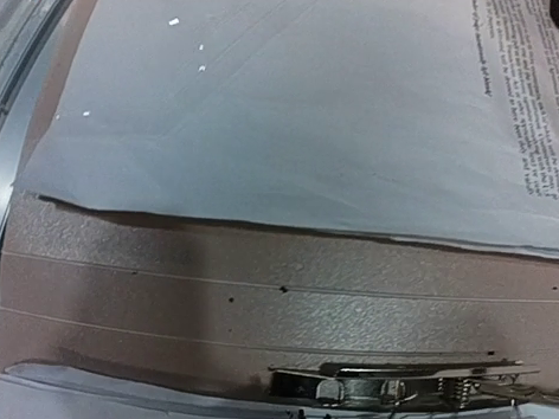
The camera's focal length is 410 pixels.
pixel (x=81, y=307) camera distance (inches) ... 5.1
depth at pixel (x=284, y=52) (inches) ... 6.1
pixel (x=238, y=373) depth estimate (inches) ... 5.0
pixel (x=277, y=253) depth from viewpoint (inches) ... 5.4
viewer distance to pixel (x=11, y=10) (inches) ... 6.2
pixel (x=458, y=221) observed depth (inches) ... 5.5
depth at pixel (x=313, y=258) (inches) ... 5.4
